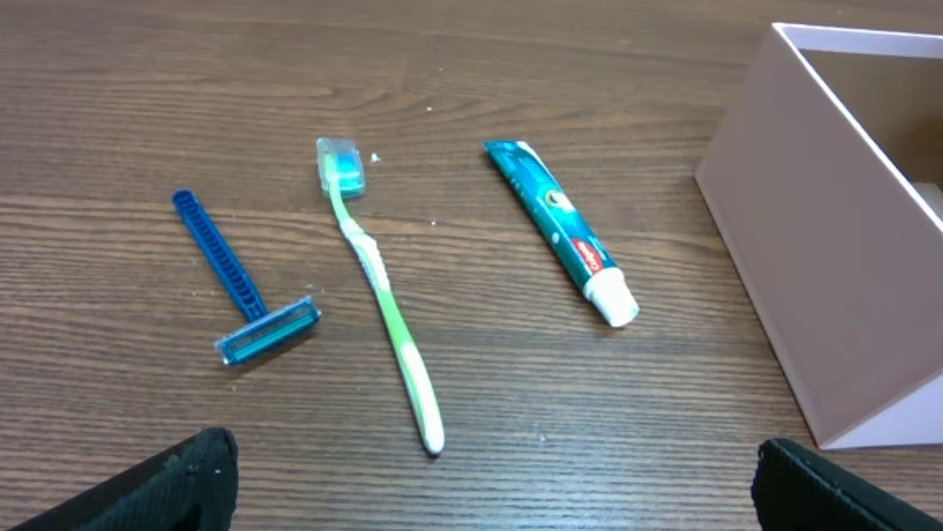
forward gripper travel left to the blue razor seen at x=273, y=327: 123 millimeters
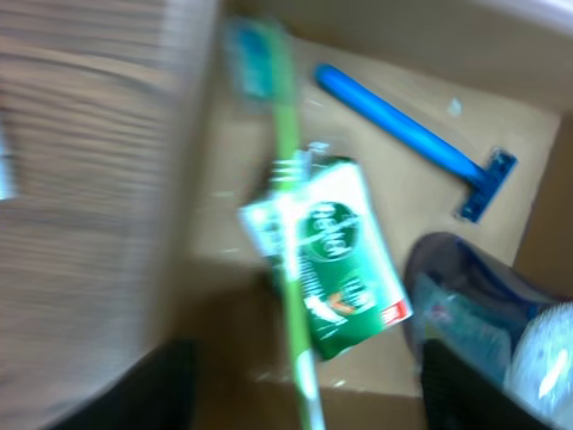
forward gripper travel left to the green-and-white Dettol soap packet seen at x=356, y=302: 76 millimeters
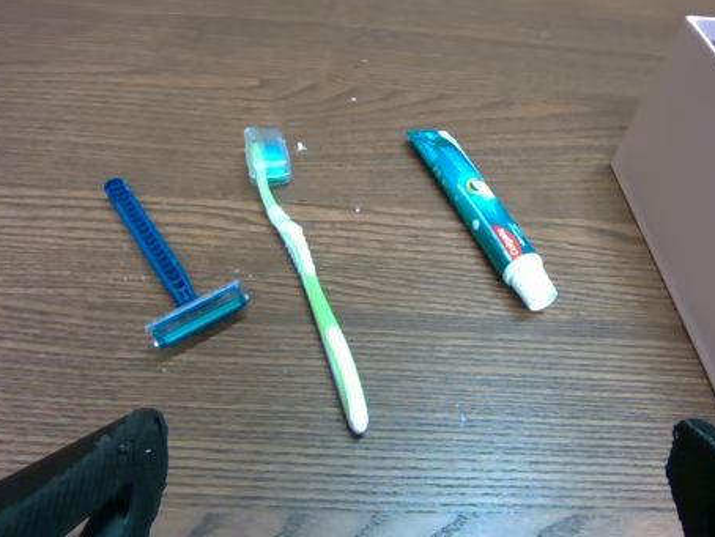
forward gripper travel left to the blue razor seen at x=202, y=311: 123 millimeters
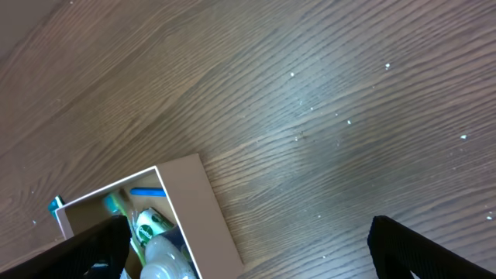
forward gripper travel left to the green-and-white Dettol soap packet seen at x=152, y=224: 228 millimeters
